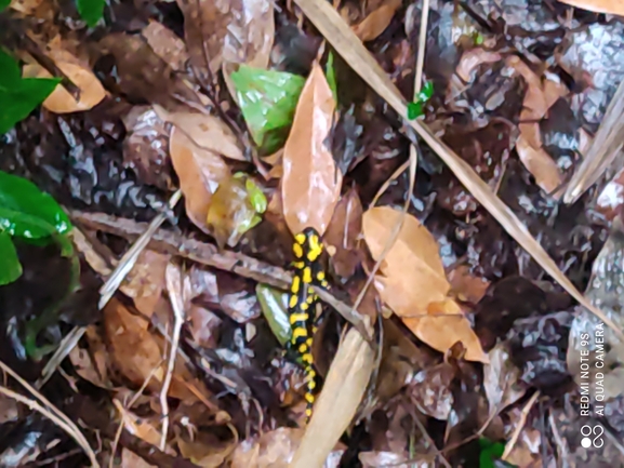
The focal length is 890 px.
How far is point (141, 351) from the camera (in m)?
0.72
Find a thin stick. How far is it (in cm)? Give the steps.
Pixel: (174, 341)
Opposite edges: (163, 451), (176, 267)
Apparent size = √((176 − 163)² + (451 − 267)²) = 184 px
Physical size ≈ 14.7 cm
Distance = focal length × physical size ÷ apparent size = 890 × 14.7 ÷ 184 = 71.1 cm
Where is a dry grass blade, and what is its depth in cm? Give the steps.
Pixel: (336, 401)
Opposite edges: (306, 467), (363, 339)
Apparent size = √((363 − 306)² + (467 − 339)²) = 140 px
Physical size ≈ 11.0 cm
Distance = focal length × physical size ÷ apparent size = 890 × 11.0 ÷ 140 = 69.9 cm
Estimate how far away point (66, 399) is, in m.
0.72
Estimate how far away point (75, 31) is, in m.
0.71
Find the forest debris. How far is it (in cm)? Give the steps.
Pixel: (312, 160)
Opposite edges: (303, 229), (316, 63)
Apparent size = √((316 − 303)² + (229 − 63)²) = 167 px
Physical size ≈ 13.1 cm
Distance = focal length × physical size ÷ apparent size = 890 × 13.1 ÷ 167 = 69.8 cm
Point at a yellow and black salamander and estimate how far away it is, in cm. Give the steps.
Pixel: (306, 303)
Opposite edges: (306, 229), (306, 419)
Apparent size = 419 − 229 = 190 px
Physical size ≈ 14.9 cm
Distance = focal length × physical size ÷ apparent size = 890 × 14.9 ÷ 190 = 69.8 cm
